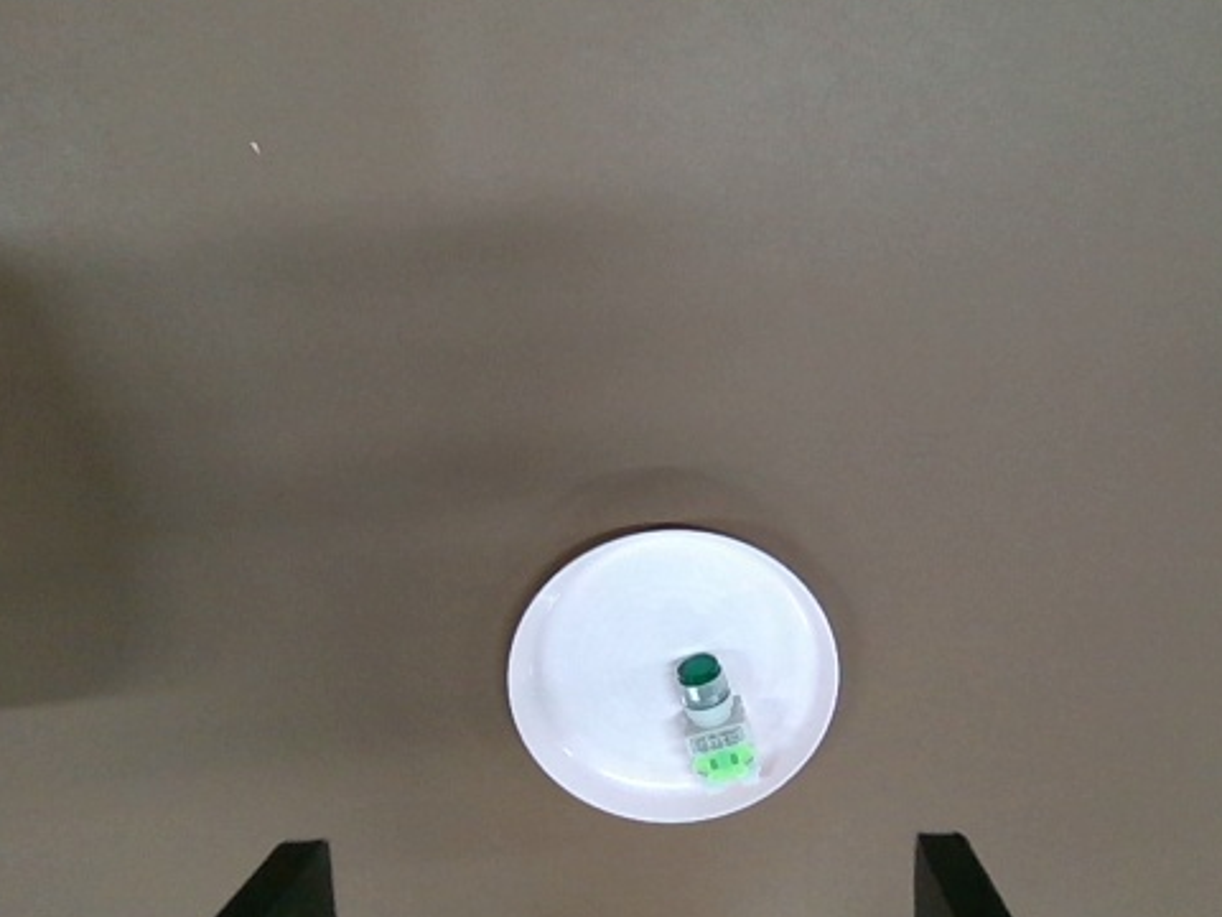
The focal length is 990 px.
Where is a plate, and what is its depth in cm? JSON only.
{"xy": [647, 599], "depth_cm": 54.8}
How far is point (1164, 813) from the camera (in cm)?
61.7
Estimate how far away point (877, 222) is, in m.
0.492
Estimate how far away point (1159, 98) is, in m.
0.477
